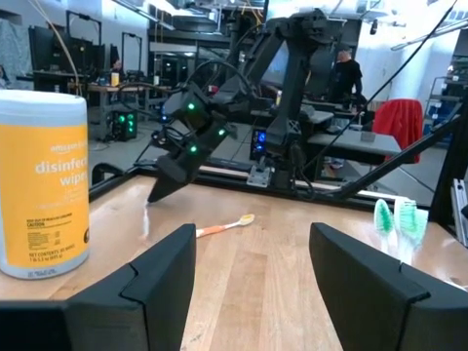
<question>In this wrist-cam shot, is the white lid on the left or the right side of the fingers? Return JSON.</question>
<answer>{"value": "left"}</answer>
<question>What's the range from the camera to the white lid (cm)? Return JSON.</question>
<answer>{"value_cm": 31.5}</answer>
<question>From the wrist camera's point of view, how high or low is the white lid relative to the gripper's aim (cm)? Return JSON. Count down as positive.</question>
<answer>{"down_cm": -2.0}</answer>
